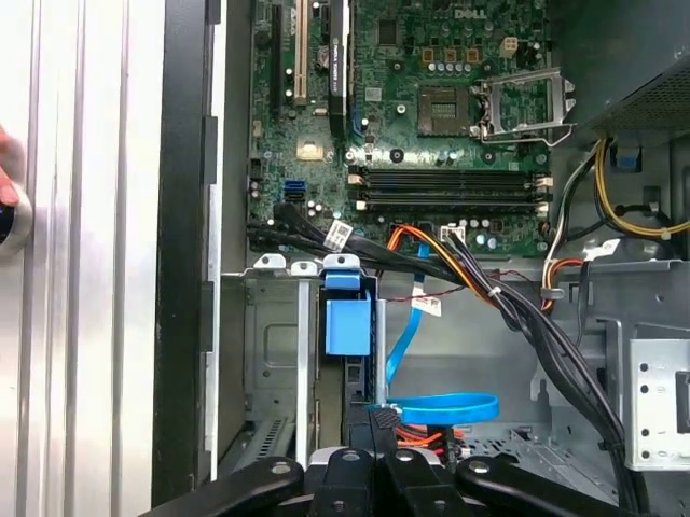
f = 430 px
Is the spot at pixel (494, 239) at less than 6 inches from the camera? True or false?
false

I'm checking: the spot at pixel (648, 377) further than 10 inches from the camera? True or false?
false

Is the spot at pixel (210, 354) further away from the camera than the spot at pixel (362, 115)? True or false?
false

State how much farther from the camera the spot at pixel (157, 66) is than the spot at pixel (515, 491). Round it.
11 inches

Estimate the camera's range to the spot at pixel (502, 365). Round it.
14 inches

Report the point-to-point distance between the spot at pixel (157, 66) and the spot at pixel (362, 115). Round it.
7 inches

